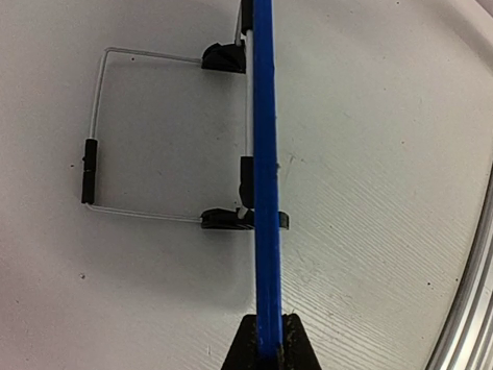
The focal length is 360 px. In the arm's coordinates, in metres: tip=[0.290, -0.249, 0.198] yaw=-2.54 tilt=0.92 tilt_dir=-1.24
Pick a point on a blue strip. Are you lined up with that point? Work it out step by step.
Blue strip: pixel (268, 246)
Spot straight below the gripper: (195, 305)
Offset right in the image ≈ -0.009 m (measured parallel to the ground, though from here the point appears right of the landing spot)
Offset up in the image ≈ 0.021 m
Image right, in the arm's axes = (cos(yaw), sin(yaw)) = (cos(-2.54), sin(-2.54)) = (-0.824, -0.566)
Image up, in the arm's axes = (-sin(yaw), cos(yaw)) = (0.566, -0.824)
Move = offset right · image right + offset up · image up = -0.009 · (-0.824, -0.566) + 0.021 · (0.566, -0.824) = (0.019, -0.012) m
Target = tip + move = (0.290, -0.249) + (0.019, -0.012) = (0.309, -0.261) m
Length of the move = √(0.019² + (-0.012)²) = 0.022 m
Lined up (within 0.02 m)? 0.022 ≥ 0.02, so no
